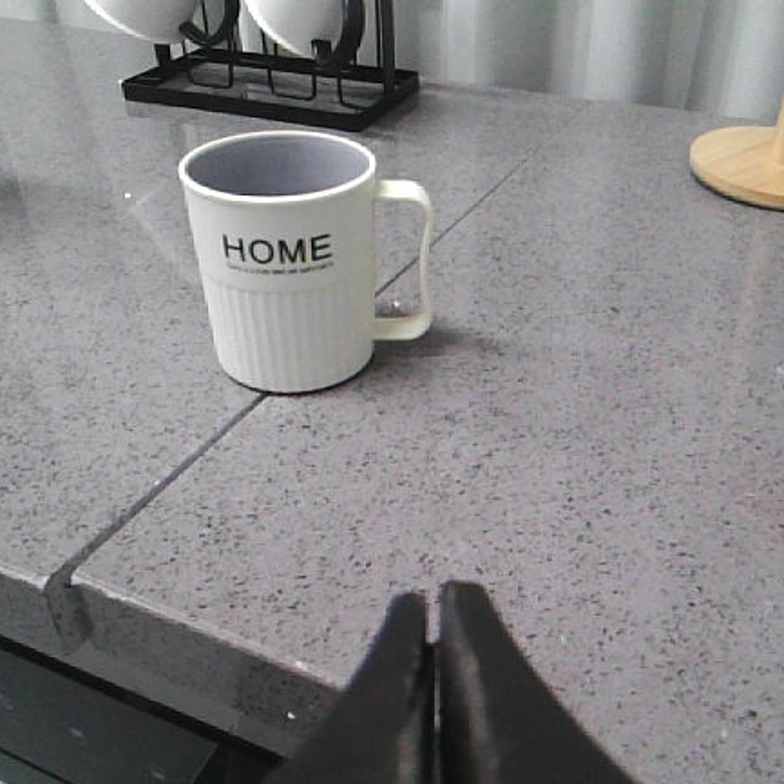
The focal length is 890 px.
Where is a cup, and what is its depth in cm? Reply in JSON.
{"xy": [281, 203], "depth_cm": 35.0}
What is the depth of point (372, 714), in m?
0.081
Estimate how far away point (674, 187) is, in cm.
61.0
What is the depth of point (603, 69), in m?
0.762
